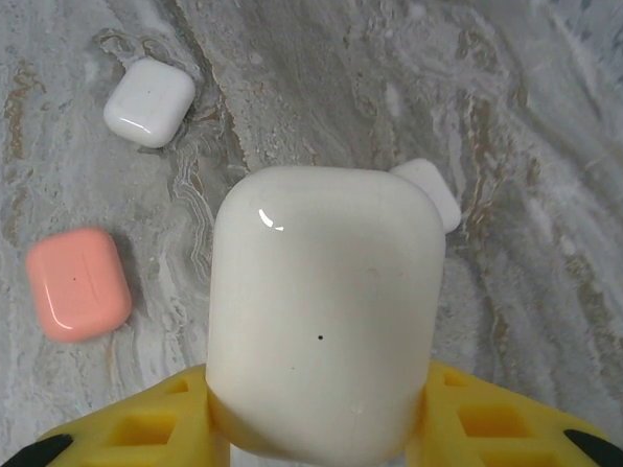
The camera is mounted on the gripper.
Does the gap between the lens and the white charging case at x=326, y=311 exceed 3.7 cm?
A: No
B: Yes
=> B: Yes
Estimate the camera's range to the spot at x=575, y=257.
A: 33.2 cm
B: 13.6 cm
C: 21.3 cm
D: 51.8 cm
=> A: 33.2 cm
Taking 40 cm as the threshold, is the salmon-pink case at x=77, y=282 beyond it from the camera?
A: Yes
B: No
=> B: No
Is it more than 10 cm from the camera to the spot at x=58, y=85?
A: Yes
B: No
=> A: Yes
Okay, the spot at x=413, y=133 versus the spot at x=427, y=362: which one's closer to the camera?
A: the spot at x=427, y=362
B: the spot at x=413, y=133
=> A: the spot at x=427, y=362
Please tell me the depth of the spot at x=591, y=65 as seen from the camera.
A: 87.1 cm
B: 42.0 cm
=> B: 42.0 cm
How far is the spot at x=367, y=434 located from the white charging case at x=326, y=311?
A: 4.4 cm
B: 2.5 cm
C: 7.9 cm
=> B: 2.5 cm
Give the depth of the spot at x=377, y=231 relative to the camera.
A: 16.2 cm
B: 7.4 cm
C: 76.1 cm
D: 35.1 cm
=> B: 7.4 cm
